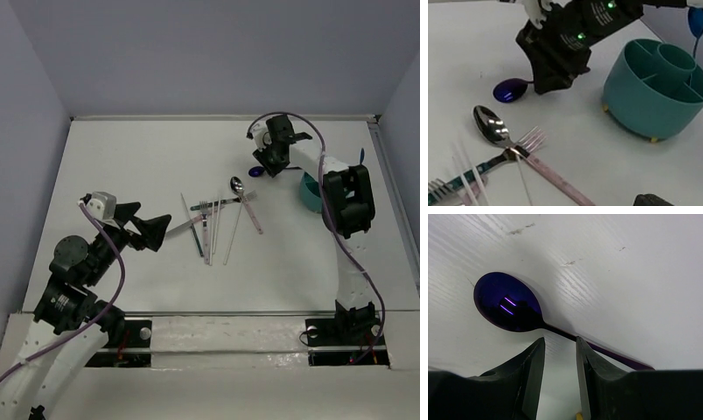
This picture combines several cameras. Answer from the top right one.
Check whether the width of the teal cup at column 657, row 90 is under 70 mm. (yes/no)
no
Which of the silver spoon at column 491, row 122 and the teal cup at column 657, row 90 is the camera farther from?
the teal cup
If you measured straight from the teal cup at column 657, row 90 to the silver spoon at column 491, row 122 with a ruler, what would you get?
265 mm
